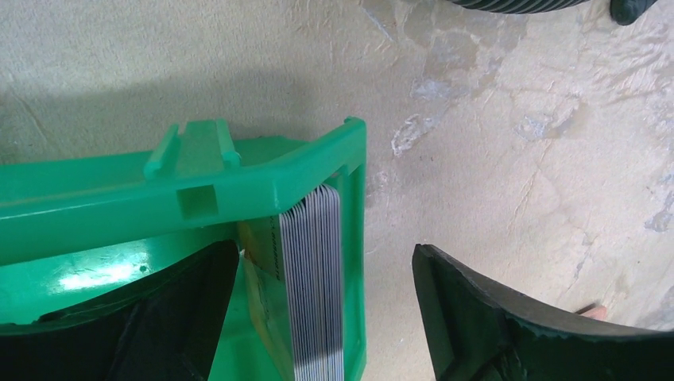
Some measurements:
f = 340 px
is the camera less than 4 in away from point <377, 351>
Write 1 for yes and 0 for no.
0
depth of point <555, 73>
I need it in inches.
7.2
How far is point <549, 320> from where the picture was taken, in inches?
2.7
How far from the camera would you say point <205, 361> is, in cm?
11.3
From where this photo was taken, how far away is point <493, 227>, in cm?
20.9
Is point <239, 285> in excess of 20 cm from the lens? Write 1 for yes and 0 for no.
0
